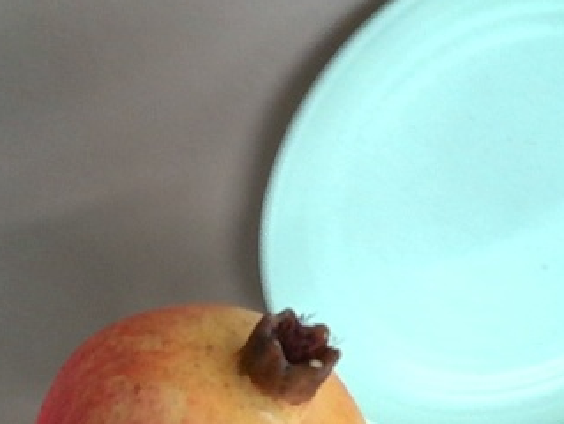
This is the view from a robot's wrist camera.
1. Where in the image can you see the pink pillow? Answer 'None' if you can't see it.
None
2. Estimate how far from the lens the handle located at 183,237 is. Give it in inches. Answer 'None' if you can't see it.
None
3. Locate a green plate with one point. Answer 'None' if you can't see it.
548,191
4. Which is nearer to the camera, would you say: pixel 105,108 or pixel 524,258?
The nearer one is pixel 105,108.
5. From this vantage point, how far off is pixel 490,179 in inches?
Its depth is about 11.3 inches.
